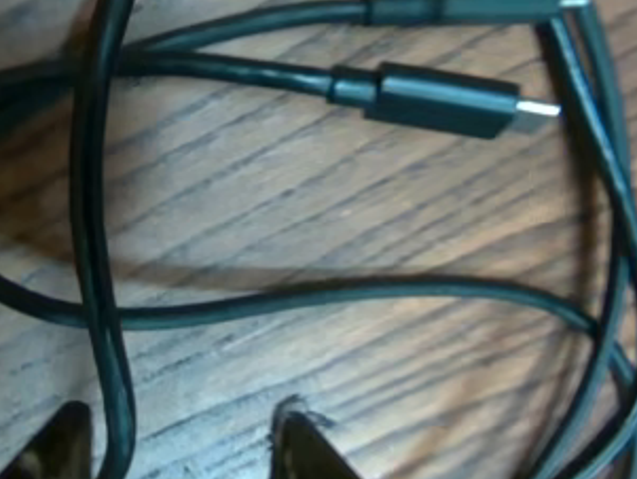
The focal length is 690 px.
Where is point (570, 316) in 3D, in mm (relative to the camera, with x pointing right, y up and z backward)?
(54, -17, -165)

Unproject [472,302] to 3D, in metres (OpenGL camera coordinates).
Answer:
(0.032, -0.013, -0.157)

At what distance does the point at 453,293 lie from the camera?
0.498ft

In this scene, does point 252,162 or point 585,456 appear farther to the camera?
point 585,456

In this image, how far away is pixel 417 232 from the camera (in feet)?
0.480

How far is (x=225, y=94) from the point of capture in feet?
0.403

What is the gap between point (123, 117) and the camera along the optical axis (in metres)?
0.117

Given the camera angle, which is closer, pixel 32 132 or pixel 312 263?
pixel 32 132

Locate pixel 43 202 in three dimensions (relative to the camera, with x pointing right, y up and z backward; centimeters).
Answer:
(-4.8, 0.6, -11.5)

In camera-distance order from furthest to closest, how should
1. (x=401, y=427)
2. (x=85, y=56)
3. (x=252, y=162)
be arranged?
(x=401, y=427), (x=252, y=162), (x=85, y=56)

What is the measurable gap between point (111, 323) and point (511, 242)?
8.6 cm

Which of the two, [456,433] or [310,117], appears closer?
[310,117]

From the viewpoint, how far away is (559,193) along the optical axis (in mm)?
158

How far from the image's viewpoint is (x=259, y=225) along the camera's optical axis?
0.132 meters

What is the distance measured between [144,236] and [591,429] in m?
0.119

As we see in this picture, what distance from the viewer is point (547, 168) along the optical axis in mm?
155

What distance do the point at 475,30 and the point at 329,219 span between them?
0.152 ft

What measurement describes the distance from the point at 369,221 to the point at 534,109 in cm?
4.1

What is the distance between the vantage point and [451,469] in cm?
16.7

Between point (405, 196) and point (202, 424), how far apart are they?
0.202ft

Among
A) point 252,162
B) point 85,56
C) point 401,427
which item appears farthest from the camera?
point 401,427

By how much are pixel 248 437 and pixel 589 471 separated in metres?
0.082

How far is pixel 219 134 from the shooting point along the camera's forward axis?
0.124m
